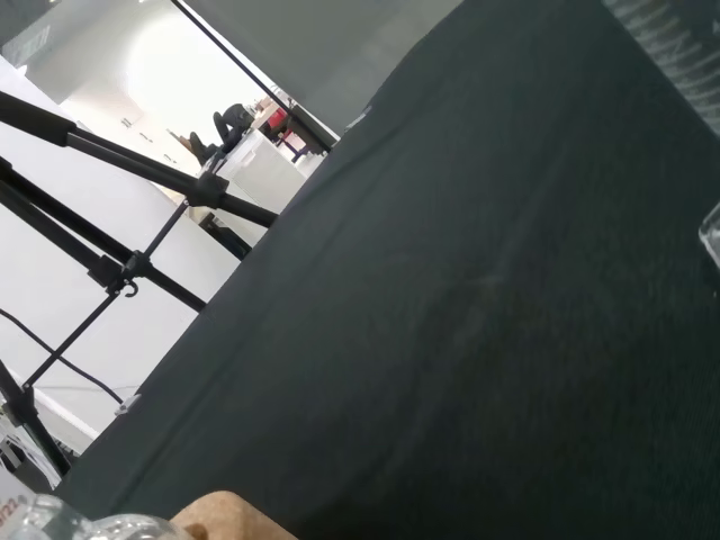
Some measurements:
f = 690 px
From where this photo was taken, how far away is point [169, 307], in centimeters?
roughly 250.6 centimeters
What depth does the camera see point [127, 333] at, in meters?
roughly 2.379 meters
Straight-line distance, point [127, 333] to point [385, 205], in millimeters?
roughly 2134 millimeters
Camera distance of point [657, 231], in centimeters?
roughly 18.2 centimeters
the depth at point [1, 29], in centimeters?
roughly 747.2 centimeters
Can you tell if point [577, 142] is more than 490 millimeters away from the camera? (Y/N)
N
